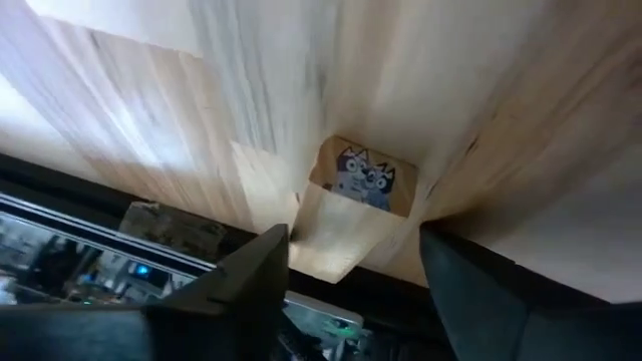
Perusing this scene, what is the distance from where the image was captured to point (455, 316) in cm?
8.4

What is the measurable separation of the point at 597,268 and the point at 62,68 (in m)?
0.167

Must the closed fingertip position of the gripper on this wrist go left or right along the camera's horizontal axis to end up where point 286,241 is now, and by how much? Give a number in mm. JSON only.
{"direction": "left", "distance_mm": 21}

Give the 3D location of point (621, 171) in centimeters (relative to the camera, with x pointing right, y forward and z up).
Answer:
(6.0, 6.5, 0.2)

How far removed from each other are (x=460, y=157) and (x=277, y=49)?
0.047 meters

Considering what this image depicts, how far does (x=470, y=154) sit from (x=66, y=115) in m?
0.132

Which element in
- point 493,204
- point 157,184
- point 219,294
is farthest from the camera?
point 157,184

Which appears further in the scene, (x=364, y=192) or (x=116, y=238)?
(x=116, y=238)

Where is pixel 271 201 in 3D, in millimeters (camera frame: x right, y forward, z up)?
(-20, 123, -7)

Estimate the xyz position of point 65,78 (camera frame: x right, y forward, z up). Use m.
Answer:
(-0.076, 0.094, 0.031)

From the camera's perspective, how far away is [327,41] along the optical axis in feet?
0.194

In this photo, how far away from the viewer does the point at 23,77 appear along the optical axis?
10.0 centimetres

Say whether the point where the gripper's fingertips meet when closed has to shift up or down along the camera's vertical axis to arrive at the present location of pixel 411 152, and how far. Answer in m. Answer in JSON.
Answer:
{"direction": "up", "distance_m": 0.026}

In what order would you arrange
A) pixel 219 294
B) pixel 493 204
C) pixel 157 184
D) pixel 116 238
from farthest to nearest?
1. pixel 116 238
2. pixel 157 184
3. pixel 493 204
4. pixel 219 294

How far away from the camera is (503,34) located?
0.049 metres

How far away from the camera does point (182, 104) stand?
0.089 metres

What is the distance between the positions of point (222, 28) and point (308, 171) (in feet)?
0.155

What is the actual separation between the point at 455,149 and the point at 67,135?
142mm

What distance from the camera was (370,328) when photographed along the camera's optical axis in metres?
0.158

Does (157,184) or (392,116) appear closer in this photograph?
(392,116)

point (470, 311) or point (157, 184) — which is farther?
point (157, 184)

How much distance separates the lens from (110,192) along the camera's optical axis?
0.167 metres

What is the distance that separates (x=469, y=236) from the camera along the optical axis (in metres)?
0.104

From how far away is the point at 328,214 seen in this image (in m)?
0.083

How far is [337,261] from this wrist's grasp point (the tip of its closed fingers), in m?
0.009

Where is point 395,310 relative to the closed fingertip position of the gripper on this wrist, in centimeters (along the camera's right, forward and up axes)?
(2.5, 4.8, -4.2)

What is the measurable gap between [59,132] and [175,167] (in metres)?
0.050
